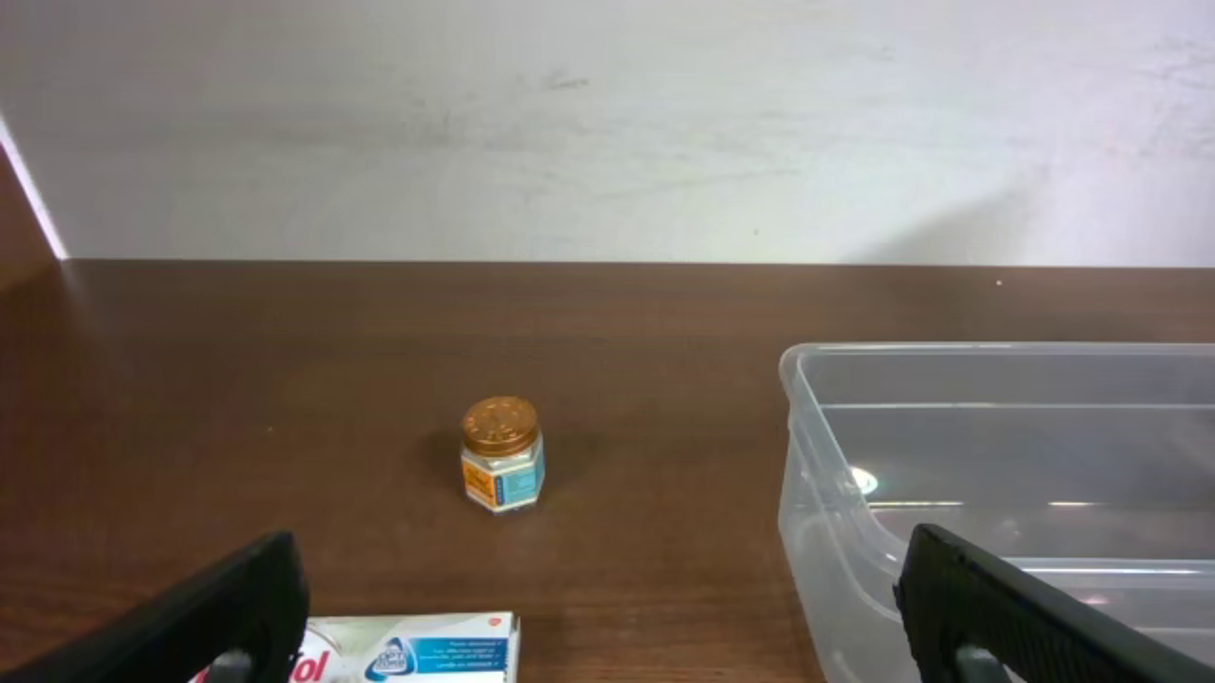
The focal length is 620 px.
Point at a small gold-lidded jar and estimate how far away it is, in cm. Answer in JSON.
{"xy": [504, 443], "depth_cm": 31.7}
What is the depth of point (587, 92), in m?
0.56
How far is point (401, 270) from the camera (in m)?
0.62
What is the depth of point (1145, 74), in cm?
55.1
